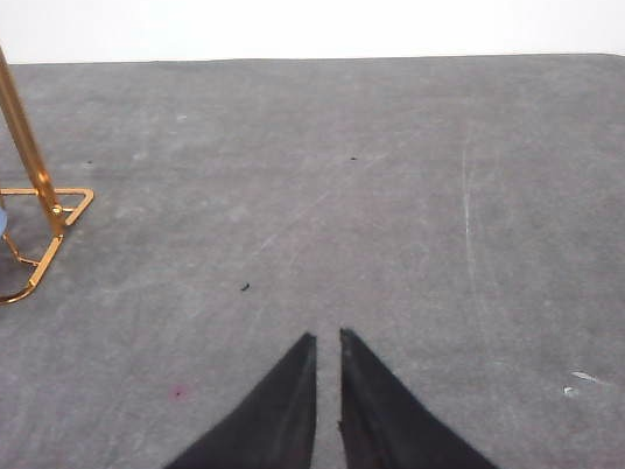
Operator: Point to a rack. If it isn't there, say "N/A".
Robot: (14, 120)
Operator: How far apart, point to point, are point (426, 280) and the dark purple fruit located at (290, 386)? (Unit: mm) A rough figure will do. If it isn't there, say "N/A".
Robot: N/A
